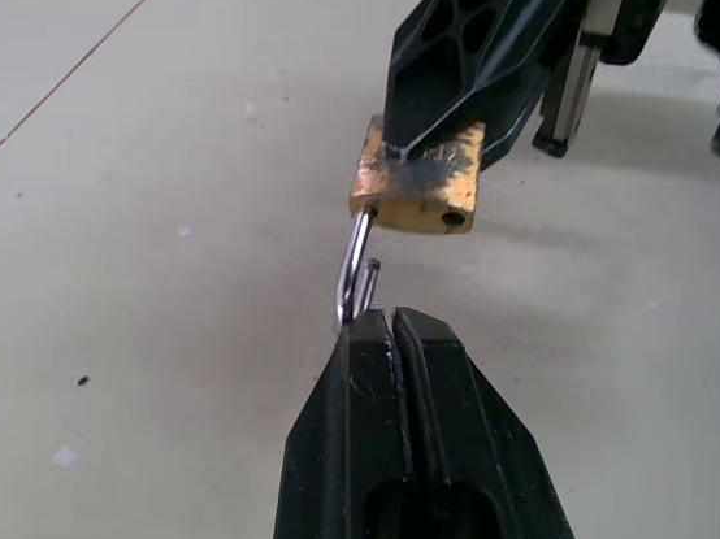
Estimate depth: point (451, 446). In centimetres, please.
It's roughly 6.0 centimetres from the lens.
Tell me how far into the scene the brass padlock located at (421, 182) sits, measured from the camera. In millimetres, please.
100 millimetres or so.
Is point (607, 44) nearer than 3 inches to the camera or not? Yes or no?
No.
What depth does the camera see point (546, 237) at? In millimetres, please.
Approximately 209 millimetres.
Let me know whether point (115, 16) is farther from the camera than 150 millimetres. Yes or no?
Yes.
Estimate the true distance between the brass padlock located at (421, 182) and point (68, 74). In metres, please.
0.236 metres or so.
